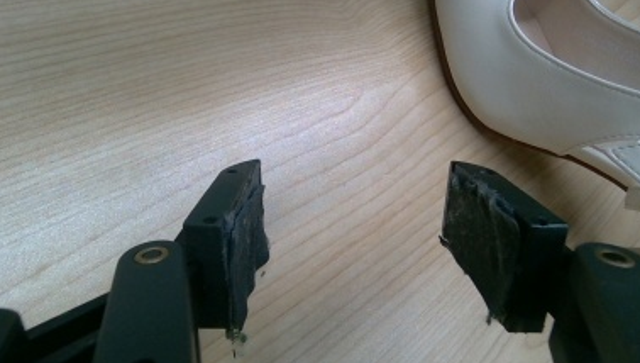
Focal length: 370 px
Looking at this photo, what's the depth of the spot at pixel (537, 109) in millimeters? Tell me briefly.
Roughly 152 millimeters.
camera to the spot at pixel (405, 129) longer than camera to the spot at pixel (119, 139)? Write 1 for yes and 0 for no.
1
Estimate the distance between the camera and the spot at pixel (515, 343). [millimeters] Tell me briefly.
About 156 millimeters.
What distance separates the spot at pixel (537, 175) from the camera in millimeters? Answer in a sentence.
It's roughly 190 millimeters from the lens.
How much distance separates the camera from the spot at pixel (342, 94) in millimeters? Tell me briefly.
158 millimeters.
